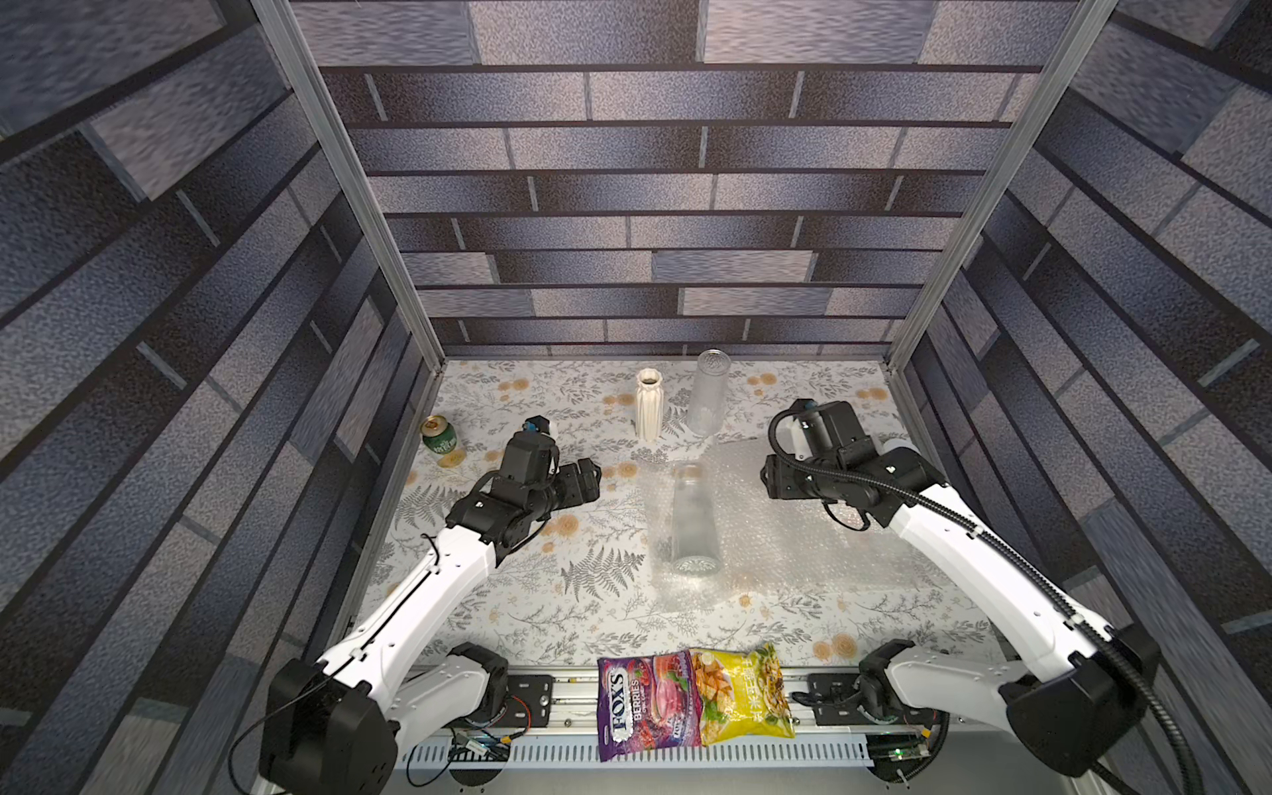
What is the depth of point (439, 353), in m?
1.25
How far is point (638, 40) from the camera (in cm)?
76.1
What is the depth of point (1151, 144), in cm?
63.5
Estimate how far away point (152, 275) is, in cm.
53.5
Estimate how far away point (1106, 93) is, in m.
0.70
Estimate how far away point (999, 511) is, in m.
0.91
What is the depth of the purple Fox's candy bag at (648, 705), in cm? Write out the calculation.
Actual size ≈ 16.5 cm
Opposite edges: (595, 711), (702, 699)
Apparent size = sqrt((702 - 595)^2 + (711 - 699)^2) = 108 px
Focal length ≈ 480 px
Distance = focal length * actual size / apparent size = 480 * 16.5 / 108 = 73.3 cm
